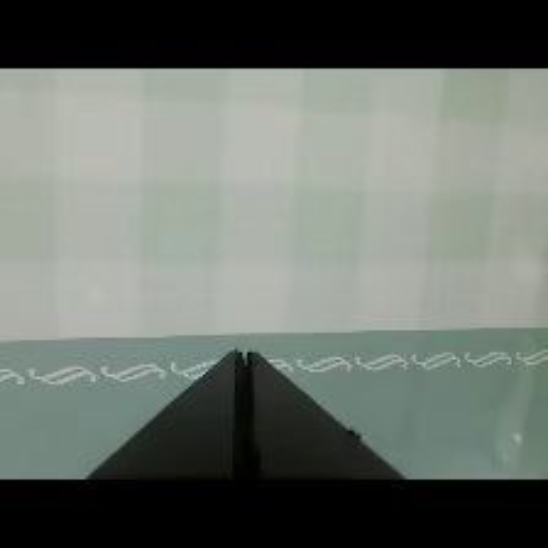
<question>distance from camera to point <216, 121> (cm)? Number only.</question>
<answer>28.4</answer>
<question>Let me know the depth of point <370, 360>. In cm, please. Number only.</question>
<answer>32.8</answer>
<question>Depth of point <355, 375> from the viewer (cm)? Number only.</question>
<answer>32.8</answer>
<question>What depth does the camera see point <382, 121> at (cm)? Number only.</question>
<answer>30.3</answer>
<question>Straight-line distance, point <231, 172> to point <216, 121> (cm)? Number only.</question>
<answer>2.5</answer>
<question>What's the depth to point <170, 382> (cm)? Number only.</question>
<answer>30.5</answer>
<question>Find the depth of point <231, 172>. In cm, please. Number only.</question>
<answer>29.1</answer>
